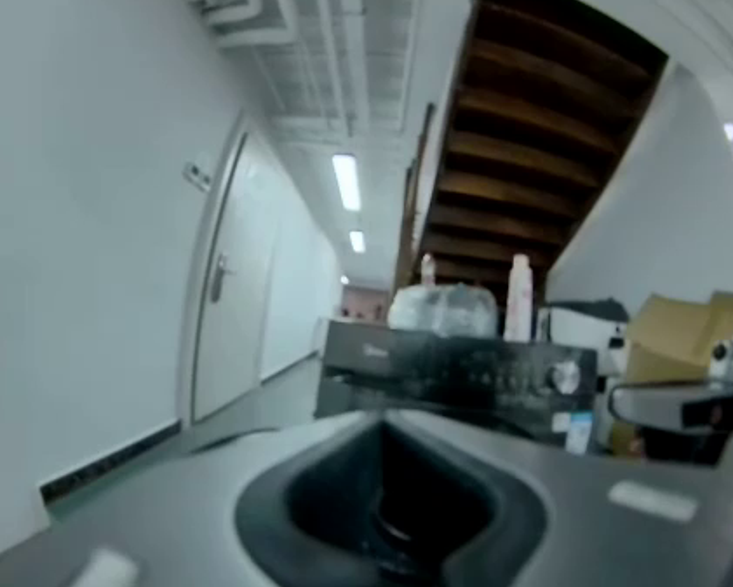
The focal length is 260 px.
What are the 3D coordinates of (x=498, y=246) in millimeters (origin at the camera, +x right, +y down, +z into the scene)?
(1099, -389, 2012)

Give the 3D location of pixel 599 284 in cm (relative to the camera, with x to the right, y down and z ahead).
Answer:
(163.9, -5.2, 147.0)

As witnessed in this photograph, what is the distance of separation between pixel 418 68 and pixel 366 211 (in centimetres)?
222.6

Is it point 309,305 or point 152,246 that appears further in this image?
point 309,305

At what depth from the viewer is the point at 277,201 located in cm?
228.7

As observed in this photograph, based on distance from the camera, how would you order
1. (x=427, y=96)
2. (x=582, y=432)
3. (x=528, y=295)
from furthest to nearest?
1. (x=427, y=96)
2. (x=528, y=295)
3. (x=582, y=432)

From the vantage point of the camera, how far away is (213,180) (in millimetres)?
1381

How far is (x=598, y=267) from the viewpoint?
1.492 meters

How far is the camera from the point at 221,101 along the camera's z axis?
1.247 m

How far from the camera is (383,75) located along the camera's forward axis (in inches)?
61.03

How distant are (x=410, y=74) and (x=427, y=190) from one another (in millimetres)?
780

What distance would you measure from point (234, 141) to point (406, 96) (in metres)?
1.172

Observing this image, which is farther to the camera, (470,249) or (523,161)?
(470,249)

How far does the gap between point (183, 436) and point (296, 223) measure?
7.542 feet

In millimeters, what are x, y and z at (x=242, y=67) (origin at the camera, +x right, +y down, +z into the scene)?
(-831, -1484, 1313)

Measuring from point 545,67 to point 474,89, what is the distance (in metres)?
0.434

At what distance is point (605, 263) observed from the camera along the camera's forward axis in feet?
4.664

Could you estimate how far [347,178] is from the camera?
8.335 ft

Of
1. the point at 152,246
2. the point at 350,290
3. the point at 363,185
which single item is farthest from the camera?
the point at 350,290

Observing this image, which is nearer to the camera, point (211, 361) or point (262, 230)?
point (211, 361)

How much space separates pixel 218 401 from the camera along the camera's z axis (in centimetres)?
168.6

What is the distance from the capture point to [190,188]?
1214 mm

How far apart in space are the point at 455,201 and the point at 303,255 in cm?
205.9
